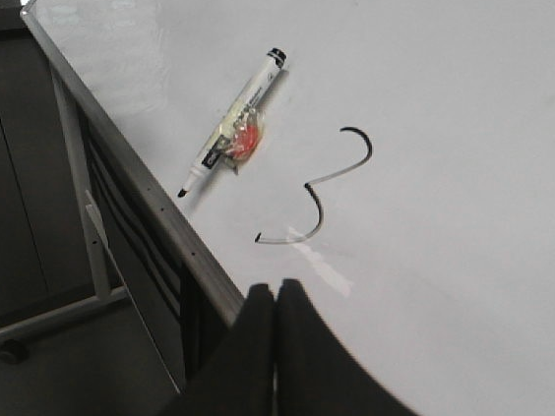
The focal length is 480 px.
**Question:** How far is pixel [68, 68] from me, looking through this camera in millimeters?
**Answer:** From the lens, pixel [68, 68] is about 624 millimeters away.

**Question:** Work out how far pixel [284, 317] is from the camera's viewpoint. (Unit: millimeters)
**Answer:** Pixel [284, 317] appears at a camera distance of 94 millimeters.

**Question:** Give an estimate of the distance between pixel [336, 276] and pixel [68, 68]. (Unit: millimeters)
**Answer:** The straight-line distance between pixel [336, 276] and pixel [68, 68] is 506 millimeters.

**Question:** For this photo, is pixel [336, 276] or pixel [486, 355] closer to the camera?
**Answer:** Pixel [336, 276] and pixel [486, 355] differ in depth, and the closer of them is pixel [486, 355].

